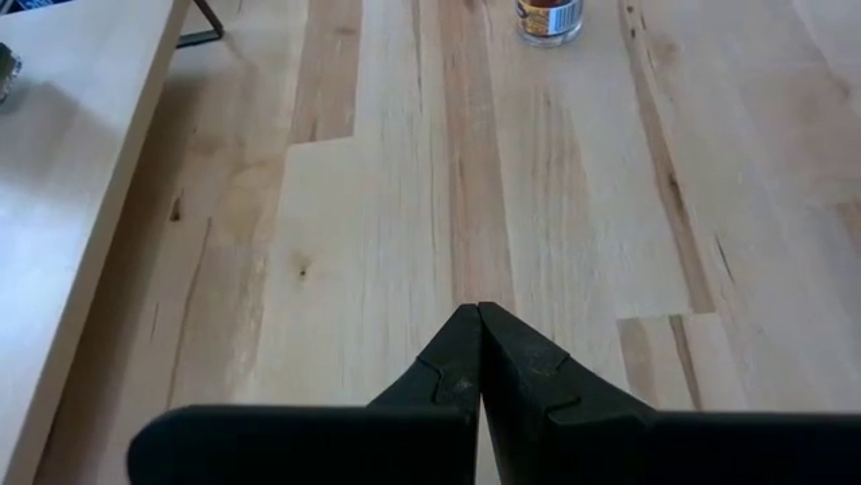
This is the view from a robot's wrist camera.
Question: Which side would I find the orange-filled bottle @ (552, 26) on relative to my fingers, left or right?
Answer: right

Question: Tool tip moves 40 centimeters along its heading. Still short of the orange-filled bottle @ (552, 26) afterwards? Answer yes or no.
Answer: No

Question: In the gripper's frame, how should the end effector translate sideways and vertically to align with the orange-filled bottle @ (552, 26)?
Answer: Right: 6.0 centimeters, up: 9.1 centimeters

